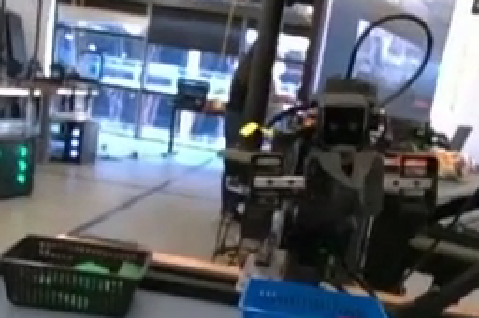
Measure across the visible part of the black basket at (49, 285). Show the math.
True size ≈ 14.3 cm
Edge pixels: (0, 266), (137, 284)
Apparent size = √((137 − 0)² + (284 − 266)²) = 138 px
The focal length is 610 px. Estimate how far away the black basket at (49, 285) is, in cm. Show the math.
Distance from the camera = focal length × true size ÷ apparent size = 610 × 14.3 ÷ 138 = 63.2 cm
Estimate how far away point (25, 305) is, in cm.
65.1
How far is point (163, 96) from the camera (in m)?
5.625
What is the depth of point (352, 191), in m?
0.544
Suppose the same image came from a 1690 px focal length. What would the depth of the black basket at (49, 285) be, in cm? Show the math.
Distance from the camera = focal length × true size ÷ apparent size = 1690 × 14.3 ÷ 138 = 175.1 cm
